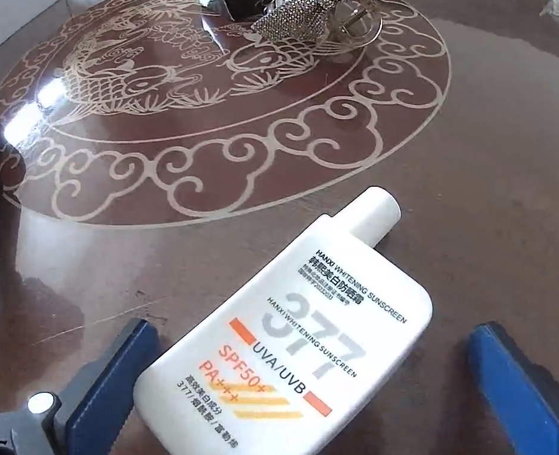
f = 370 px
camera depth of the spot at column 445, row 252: 12.8 centimeters.
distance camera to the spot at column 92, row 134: 18.1 centimeters.
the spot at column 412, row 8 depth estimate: 24.6 centimeters.
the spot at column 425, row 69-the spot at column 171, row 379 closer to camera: The spot at column 171, row 379.
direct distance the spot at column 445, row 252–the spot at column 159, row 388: 10.8 centimeters.
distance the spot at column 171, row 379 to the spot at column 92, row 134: 14.7 centimeters.
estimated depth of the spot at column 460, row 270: 12.3 centimeters.
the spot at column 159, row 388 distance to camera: 9.4 centimeters.
